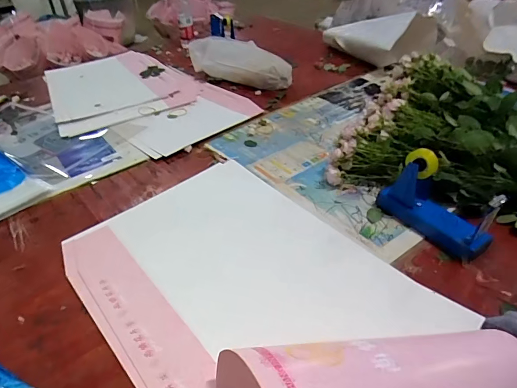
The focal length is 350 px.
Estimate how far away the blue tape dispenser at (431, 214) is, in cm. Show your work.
Opposite edges: (397, 177), (492, 241)
True size ≈ 21.1 cm
Size in the image = √((492 − 397)² + (241 − 177)²) = 115 px
Depth = focal length × true size / size in the image = 350 × 21.1 / 115 = 64.2 cm
